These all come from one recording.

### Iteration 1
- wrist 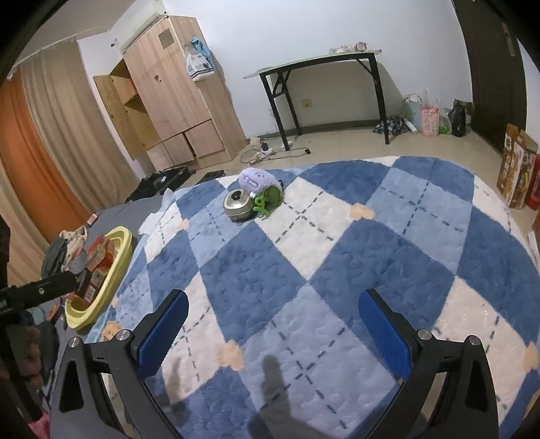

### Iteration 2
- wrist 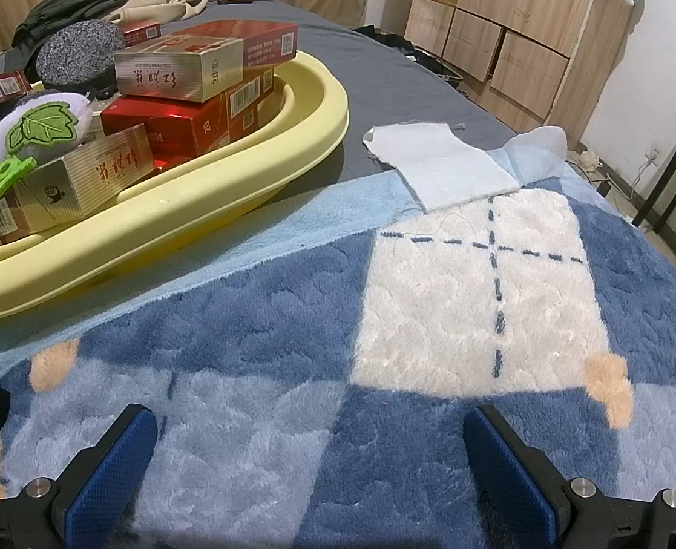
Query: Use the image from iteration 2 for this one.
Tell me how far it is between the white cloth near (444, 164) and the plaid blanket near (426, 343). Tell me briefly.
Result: It comes to 11.5 cm.
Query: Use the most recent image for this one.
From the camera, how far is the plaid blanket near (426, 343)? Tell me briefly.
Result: The plaid blanket near (426, 343) sits about 13.2 cm away.
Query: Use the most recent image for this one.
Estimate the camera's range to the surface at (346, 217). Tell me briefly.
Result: I'd estimate 16.9 cm.
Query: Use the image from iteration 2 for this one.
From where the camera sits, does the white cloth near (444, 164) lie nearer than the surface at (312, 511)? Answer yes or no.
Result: no
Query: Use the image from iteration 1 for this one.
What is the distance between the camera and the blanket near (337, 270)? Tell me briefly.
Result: 18.4 cm from the camera.
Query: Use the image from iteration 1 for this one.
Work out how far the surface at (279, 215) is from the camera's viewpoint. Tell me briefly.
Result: Estimated at 26.2 cm.
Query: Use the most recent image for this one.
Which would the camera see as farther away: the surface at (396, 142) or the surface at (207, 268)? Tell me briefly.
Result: Looks like the surface at (396, 142).
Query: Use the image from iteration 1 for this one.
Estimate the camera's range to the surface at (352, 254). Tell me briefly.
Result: The depth is 18.9 cm.
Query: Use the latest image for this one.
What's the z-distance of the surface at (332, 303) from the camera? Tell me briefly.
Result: Estimated at 13.8 cm.
